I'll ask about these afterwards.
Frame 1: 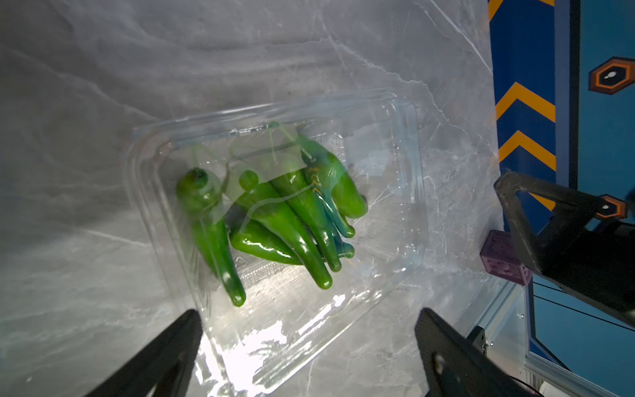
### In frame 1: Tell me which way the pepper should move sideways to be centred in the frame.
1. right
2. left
1. right

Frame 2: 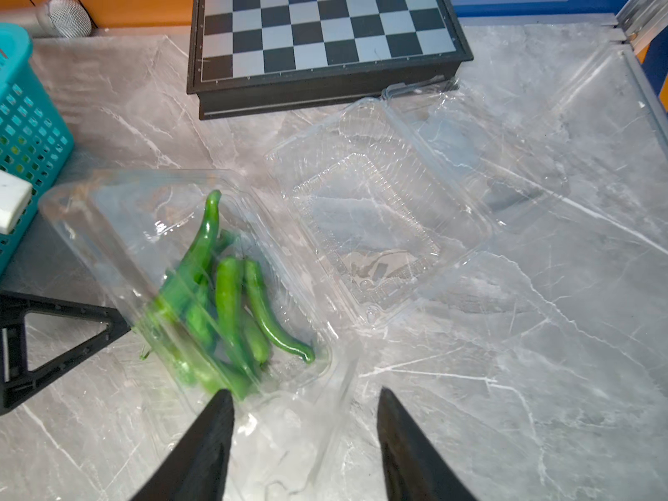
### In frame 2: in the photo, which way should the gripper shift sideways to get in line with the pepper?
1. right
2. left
2. left

